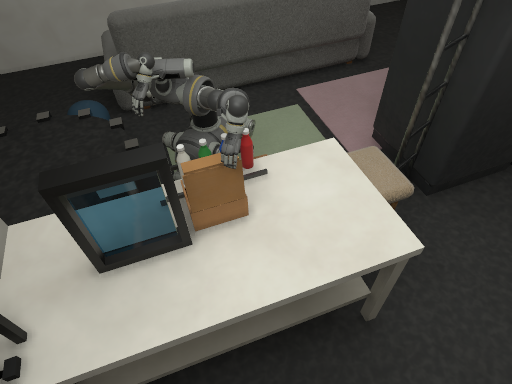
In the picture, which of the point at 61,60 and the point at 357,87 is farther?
the point at 61,60

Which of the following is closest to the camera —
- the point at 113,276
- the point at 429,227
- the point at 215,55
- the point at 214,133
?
the point at 113,276

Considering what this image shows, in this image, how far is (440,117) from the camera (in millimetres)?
2163

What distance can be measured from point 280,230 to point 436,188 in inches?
63.03

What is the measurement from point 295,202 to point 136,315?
0.788m

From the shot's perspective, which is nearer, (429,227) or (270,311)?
(270,311)

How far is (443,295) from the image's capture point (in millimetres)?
2009

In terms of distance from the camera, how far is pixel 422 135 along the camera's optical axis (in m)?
2.332

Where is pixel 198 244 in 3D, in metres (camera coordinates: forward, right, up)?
(1.414, -0.236, -0.215)

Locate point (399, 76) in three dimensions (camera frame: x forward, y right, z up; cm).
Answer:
(240.9, 100.3, 80.7)

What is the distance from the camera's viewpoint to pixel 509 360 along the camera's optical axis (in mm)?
1766

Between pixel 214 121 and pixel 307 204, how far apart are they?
3.080 feet

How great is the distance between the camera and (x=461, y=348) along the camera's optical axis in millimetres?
1812

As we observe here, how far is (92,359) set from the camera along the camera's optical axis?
1.127m

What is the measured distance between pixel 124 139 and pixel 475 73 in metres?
2.267

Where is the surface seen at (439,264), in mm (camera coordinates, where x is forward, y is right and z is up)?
(2144, 1141, -451)

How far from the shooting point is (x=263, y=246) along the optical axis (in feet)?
4.588

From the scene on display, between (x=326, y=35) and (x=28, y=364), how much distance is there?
3.422 m

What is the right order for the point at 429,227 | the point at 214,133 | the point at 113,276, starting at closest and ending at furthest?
the point at 113,276
the point at 214,133
the point at 429,227

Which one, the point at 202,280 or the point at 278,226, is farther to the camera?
the point at 278,226

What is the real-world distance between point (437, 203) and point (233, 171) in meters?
1.819

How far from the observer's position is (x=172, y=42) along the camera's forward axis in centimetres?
293.4

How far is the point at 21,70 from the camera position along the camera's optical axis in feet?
12.984
